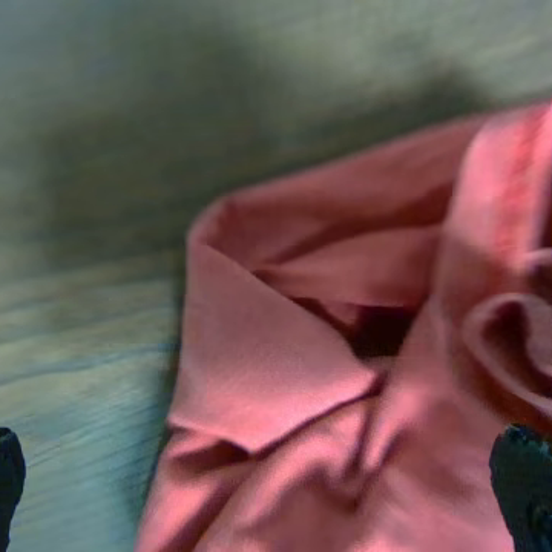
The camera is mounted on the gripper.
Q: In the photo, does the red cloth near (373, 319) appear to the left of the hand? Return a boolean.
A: false
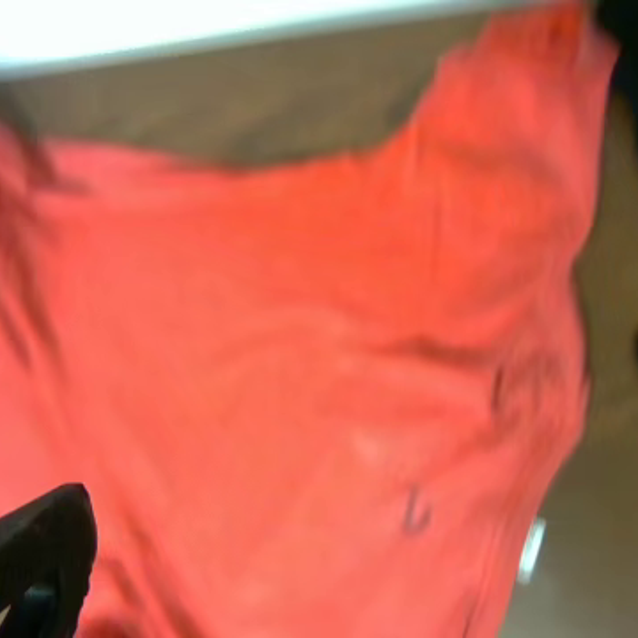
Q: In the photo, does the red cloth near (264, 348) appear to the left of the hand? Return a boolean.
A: true
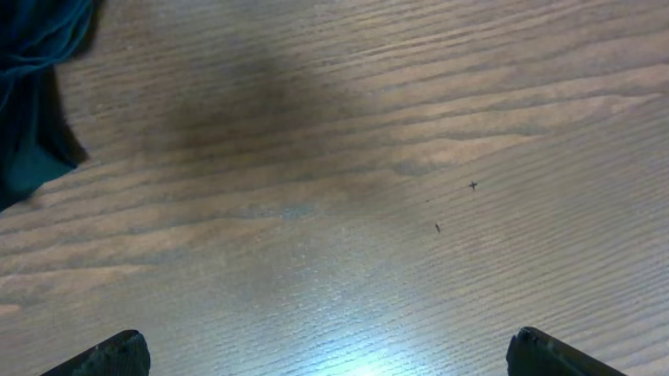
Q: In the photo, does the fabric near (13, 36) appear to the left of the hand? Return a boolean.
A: true
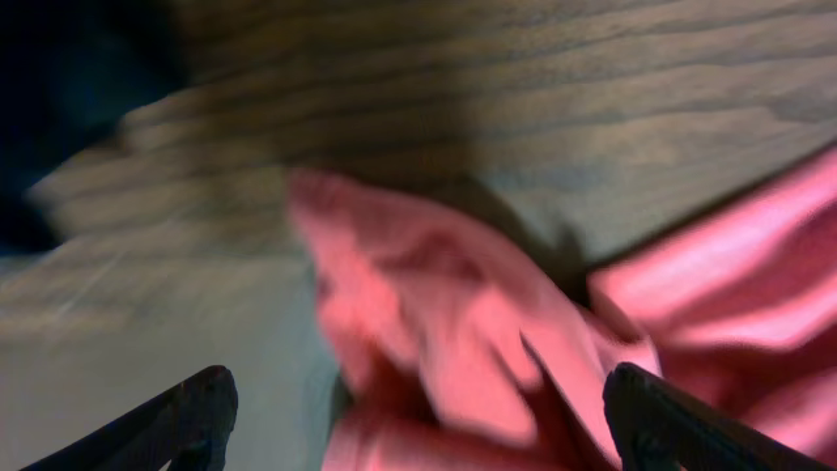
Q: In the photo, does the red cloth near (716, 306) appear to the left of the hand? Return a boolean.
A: false
